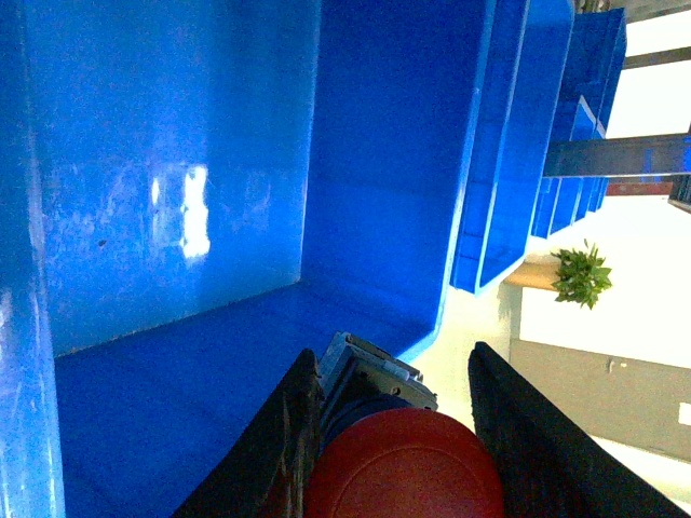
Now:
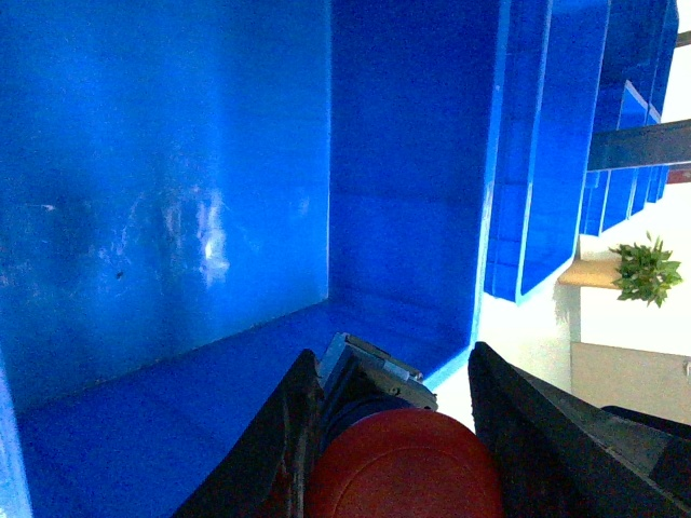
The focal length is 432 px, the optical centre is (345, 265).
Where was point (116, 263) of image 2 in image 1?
[99, 231]
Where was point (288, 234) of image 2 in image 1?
[267, 215]
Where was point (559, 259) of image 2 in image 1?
[512, 257]
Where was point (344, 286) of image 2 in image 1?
[317, 270]
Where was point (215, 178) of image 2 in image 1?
[201, 154]
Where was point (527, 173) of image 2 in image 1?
[493, 173]
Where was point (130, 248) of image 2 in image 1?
[114, 217]
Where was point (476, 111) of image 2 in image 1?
[456, 111]
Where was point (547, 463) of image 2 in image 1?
on the gripper
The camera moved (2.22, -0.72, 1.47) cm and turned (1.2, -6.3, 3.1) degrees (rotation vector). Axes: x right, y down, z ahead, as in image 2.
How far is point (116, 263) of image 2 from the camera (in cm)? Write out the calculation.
Match in image 1: (99, 231)
Lens distortion: small
With the camera's turn undone = (99, 231) rotated by (-1.2, 6.3, -3.1) degrees = (158, 253)
Parallax in x = 158 − 116 = 42 px
Pixels from centre = 158 − 345 = -187 px
Depth = (focal length × move right − pixels from centre × move ahead) ÷ parallax = (432 × 2.22 − (-187) × 1.47) ÷ 42 = (959.04 − (-274.89)) ÷ 42 = 1233.93 ÷ 42 = 29.4 cm
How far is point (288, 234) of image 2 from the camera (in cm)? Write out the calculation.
Match in image 1: (267, 215)
Lens distortion: small
With the camera's turn undone = (267, 215) rotated by (-1.2, 6.3, -3.1) degrees = (313, 228)
Parallax in x = 313 − 288 = 25 px
Pixels from centre = 313 − 345 = -32 px
Depth = (focal length × move right − pixels from centre × move ahead) ÷ parallax = (432 × 2.22 − (-32) × 1.47) ÷ 25 = (959.04 − (-47.04)) ÷ 25 = 1006.08 ÷ 25 = 40.2 cm
